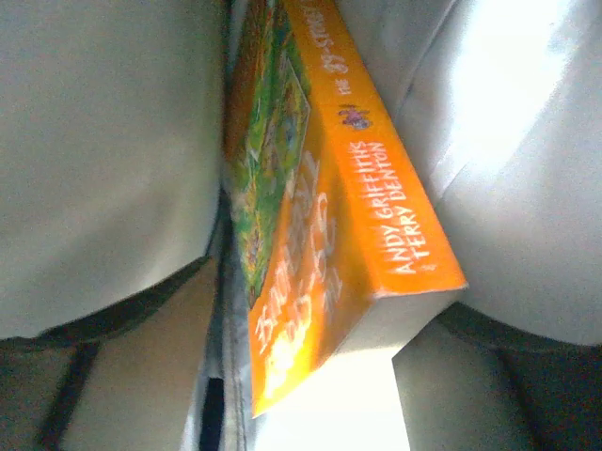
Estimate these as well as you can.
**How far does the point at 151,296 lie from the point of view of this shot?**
103 mm

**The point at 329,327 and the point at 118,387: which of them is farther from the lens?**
The point at 329,327

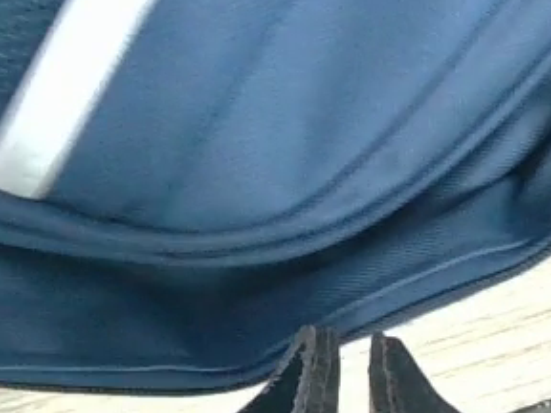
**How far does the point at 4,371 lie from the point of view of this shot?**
179 mm

